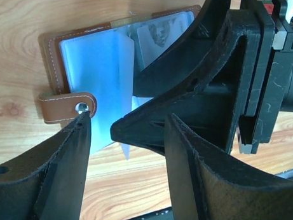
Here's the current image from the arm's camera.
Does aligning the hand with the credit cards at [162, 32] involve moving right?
Yes.

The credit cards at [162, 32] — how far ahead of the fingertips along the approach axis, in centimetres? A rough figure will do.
11cm.

